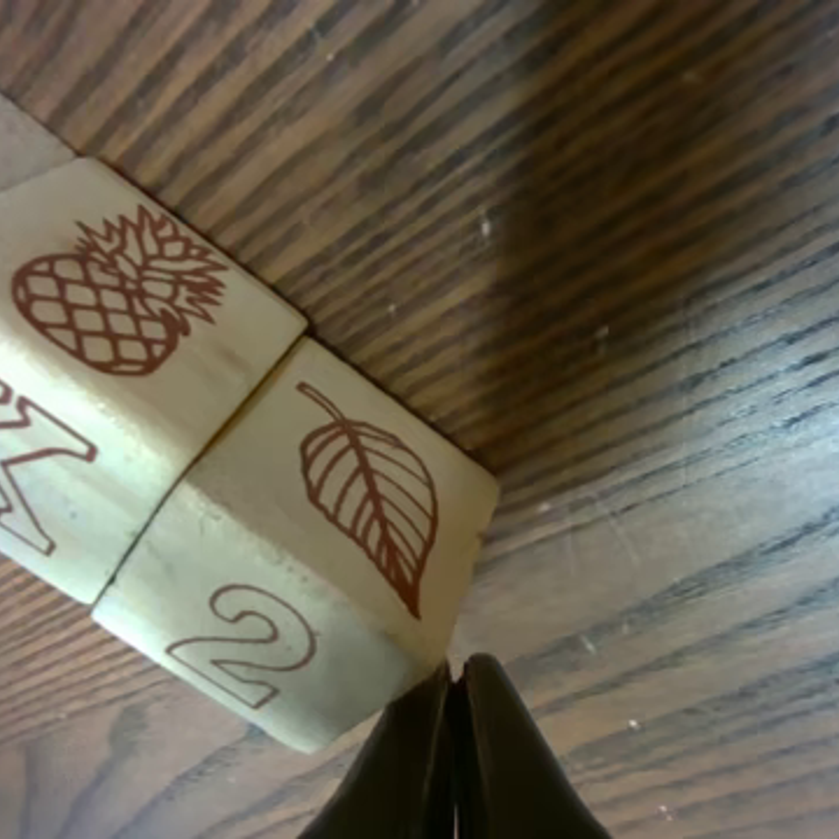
Say whether the tree-print block at 285,593 is less than 0.02 meters from the pincer tips. Answer yes or no. -> no
In 3D, how far are the fingertips from the pineapple block at 68,336? Round it. -> 0.06 meters
